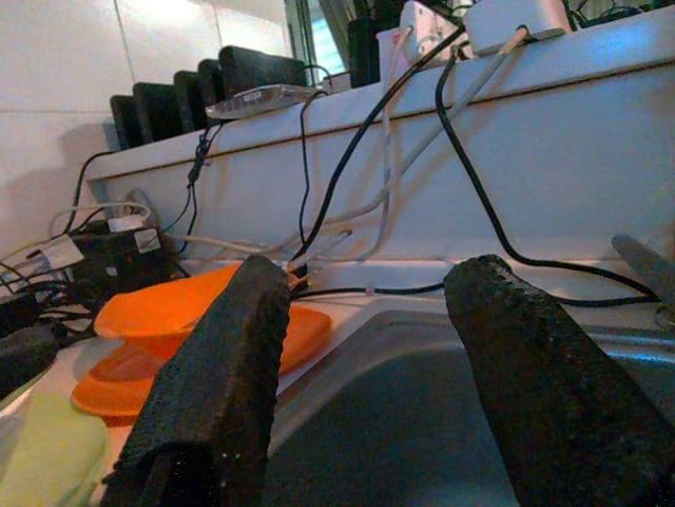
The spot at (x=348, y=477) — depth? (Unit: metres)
roughly 0.314 metres
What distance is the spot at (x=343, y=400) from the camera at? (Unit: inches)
roughly 12.5 inches
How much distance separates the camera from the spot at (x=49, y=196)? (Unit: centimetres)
roughly 73.2 centimetres
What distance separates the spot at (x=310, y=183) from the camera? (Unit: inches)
roughly 20.1 inches
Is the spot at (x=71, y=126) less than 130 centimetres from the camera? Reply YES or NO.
YES
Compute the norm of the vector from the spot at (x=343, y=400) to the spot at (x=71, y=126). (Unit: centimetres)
roughly 73.8 centimetres
